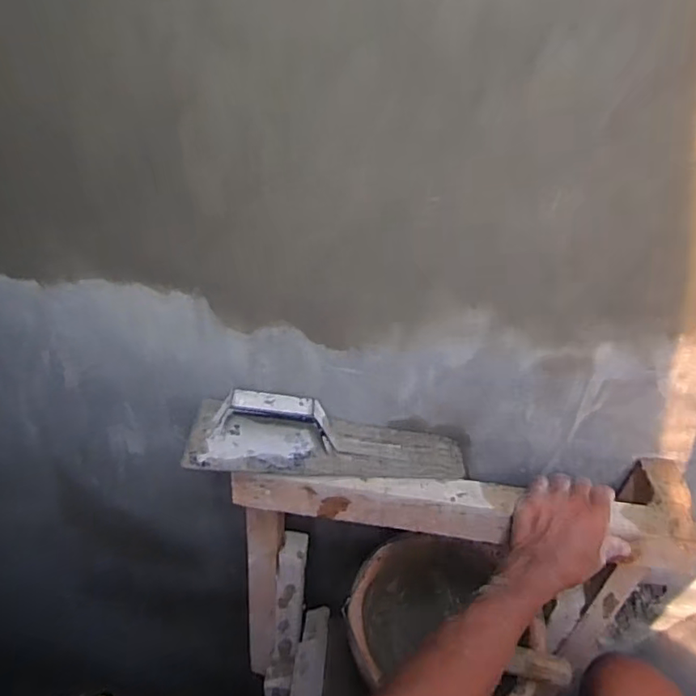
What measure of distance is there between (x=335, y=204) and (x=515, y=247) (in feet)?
0.466

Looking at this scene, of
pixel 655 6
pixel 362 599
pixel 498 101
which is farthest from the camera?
pixel 362 599

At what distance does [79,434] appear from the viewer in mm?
780

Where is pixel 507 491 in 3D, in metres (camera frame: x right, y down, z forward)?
(0.171, 0.154, 0.612)

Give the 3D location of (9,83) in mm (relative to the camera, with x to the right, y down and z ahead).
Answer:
(-231, -180, 391)

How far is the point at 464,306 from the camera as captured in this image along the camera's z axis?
1.634 ft

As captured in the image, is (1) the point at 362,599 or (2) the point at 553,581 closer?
(2) the point at 553,581

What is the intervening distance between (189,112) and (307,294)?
181 mm

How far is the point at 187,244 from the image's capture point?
487 mm

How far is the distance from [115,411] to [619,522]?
59.9 centimetres

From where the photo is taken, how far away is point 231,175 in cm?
42.3

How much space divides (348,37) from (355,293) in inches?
8.32

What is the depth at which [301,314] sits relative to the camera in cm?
53.4

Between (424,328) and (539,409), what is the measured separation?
0.174 meters

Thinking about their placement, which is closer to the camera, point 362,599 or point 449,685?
point 449,685

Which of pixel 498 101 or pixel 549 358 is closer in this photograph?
pixel 498 101

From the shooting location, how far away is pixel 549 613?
0.781 meters

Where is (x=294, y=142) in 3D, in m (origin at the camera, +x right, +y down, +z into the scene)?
(-0.037, -0.142, 0.396)

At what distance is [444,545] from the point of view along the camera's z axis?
895mm

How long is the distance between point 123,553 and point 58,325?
766 millimetres

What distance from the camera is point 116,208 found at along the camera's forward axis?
1.512 ft

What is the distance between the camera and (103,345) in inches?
24.58

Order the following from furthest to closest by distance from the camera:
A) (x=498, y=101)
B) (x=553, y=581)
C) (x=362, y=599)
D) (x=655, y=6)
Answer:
(x=362, y=599) → (x=553, y=581) → (x=498, y=101) → (x=655, y=6)
